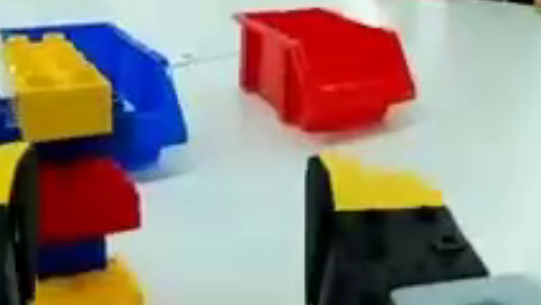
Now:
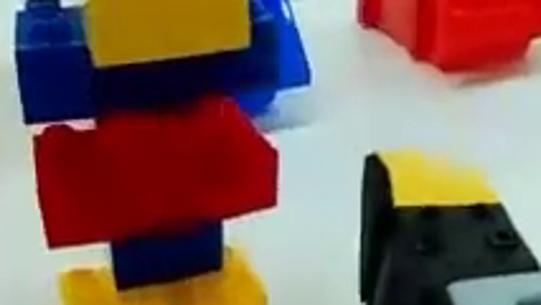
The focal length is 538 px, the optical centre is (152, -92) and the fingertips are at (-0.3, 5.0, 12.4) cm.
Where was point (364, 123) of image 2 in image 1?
[238, 172]
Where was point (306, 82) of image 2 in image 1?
[183, 141]
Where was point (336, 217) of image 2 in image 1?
[205, 245]
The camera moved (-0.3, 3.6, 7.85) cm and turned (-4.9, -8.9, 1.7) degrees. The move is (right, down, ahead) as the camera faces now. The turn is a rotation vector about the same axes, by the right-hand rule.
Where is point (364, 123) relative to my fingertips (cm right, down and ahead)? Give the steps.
In image 1: (238, 172)
Lens distortion: too large to triangulate
Depth by eye ≈ 28.2 cm
Right of the camera ≈ 12.5 cm
Down from the camera ≈ 12.7 cm
From the fingertips = (right, down, depth) - fingertips = (12.5, 12.7, 28.2) - (-0.3, 5.0, 12.4) = (12.8, 7.7, 15.8) cm
If I closed now, would that point be between the fingertips? no
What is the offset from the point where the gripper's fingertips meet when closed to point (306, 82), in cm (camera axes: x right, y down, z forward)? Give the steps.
In image 1: (183, 141)
Lens distortion: too large to triangulate
Depth by eye ≈ 29.5 cm
Right of the camera ≈ 9.0 cm
Down from the camera ≈ 10.2 cm
From the fingertips = (right, down, depth) - fingertips = (9.0, 10.2, 29.5) - (-0.3, 5.0, 12.4) = (9.3, 5.2, 17.1) cm
If I closed now, would that point be between the fingertips? no
